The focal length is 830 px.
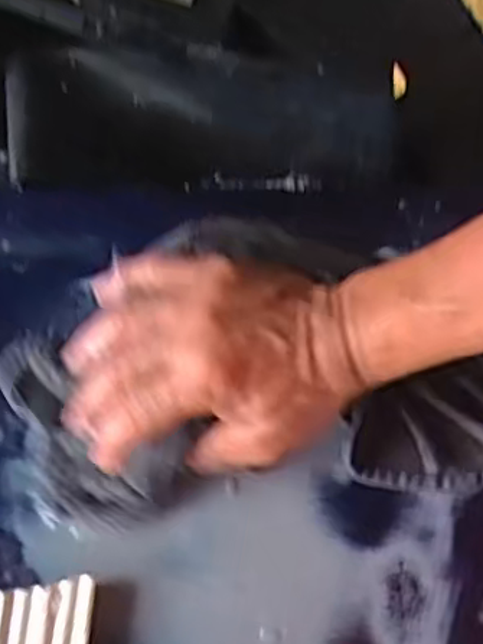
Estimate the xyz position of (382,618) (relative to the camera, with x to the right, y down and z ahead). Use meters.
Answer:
(0.077, 0.163, 0.450)

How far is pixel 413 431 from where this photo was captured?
18.29 inches

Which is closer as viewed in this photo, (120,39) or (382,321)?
(382,321)

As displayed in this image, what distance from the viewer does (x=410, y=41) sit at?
0.526 metres

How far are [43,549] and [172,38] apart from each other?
308 mm

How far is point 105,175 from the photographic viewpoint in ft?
1.743

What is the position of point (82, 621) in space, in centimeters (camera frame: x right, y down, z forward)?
(-8.4, 15.9, 43.2)

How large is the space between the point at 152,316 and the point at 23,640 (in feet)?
0.601

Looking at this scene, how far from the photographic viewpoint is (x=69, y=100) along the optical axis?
53.2cm

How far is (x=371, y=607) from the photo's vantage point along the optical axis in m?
0.452

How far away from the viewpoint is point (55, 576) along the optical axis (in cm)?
44.4

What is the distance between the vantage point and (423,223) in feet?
1.625

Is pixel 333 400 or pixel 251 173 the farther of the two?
pixel 251 173

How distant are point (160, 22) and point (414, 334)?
0.846 feet

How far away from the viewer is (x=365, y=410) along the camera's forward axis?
0.459 metres

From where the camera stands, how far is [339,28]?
0.525 m

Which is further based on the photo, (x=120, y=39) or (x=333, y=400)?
(x=120, y=39)

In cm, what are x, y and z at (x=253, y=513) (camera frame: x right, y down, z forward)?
(0.6, 10.7, 45.9)

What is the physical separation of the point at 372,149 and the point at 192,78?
0.381 ft

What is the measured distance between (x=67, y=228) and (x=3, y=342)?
7.7 centimetres

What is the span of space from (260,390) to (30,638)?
0.597 ft
